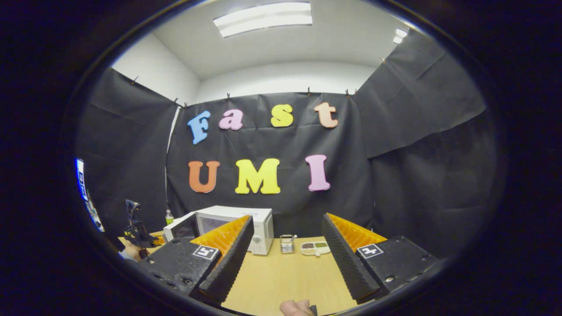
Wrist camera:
**Question:** Determine whether the microwave at <263, 229> is located at a distance greater than 76 centimetres from the camera.
**Answer:** no

**Question:** Estimate the distance that separates the microwave at <263, 229> and the food at <315, 247>.
**Answer:** about 33.4 centimetres

**Question:** how much further is the spot at pixel <198, 122> than the food at <315, 247> from the cam
**Answer:** about 52.2 centimetres

**Question:** Depth of the spot at pixel <185, 191> from the viewer?
**Answer:** about 102.4 centimetres

**Question:** Which of the spot at pixel <301, 66> and the spot at pixel <163, 155> is the camera farther from?
**Answer:** the spot at pixel <301, 66>

**Question:** Which object, the spot at pixel <185, 179> or the spot at pixel <380, 184>, has more distance to the camera?
**Answer:** the spot at pixel <185, 179>

**Question:** From where this photo was taken, how far away is the spot at pixel <378, 154>?
**Answer:** about 84.9 centimetres

